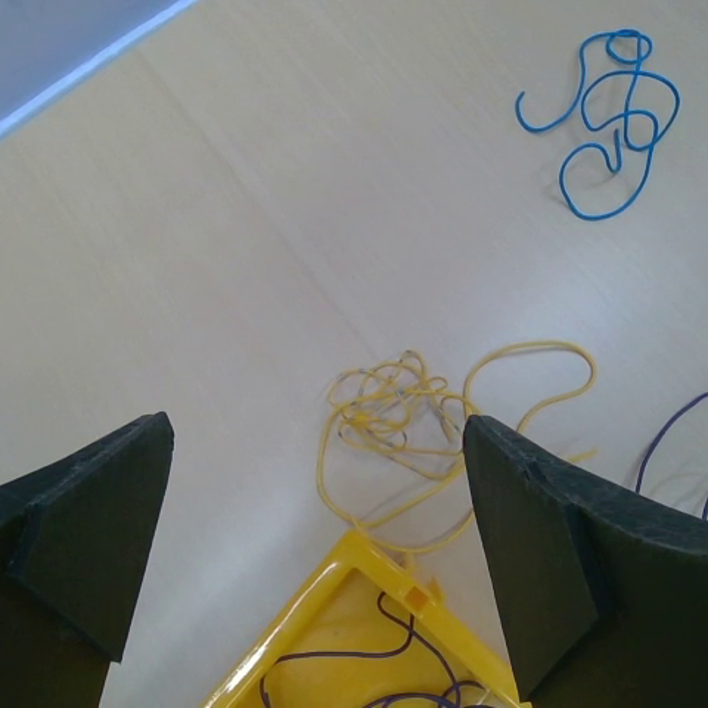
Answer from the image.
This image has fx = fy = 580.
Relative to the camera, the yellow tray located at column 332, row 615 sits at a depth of 11.0 in.
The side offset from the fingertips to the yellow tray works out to 0.1 in to the right.
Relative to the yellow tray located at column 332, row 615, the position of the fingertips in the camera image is higher.
